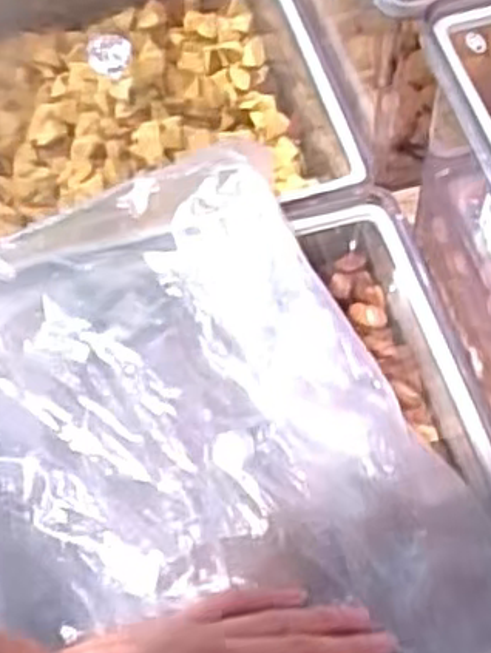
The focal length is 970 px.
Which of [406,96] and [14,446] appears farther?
[406,96]

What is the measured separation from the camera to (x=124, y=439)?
1.737ft

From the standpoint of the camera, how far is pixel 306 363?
0.555m

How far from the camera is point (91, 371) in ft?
1.799

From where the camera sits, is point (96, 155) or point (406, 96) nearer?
point (406, 96)

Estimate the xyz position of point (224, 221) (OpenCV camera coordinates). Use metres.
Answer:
(-0.013, -0.065, 0.596)

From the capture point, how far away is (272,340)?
1.834 ft

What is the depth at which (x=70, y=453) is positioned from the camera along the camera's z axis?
533 mm

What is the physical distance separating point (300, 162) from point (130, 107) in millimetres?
143

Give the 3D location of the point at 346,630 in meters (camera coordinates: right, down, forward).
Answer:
(0.050, 0.150, 0.487)

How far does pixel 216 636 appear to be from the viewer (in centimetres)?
46.5

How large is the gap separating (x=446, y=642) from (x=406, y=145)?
325 mm

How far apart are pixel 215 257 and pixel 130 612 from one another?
213 millimetres

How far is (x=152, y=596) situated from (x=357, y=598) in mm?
107

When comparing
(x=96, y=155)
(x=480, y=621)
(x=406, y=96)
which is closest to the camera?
(x=480, y=621)

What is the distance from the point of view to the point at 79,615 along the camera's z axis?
0.501 m

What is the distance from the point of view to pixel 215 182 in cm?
58.4

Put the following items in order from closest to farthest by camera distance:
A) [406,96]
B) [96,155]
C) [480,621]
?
[480,621], [406,96], [96,155]

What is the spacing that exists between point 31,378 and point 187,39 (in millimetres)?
390

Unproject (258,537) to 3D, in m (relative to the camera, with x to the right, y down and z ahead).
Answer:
(0.007, 0.112, 0.521)

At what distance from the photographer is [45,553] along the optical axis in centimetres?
52.6

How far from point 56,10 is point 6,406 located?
0.400 metres
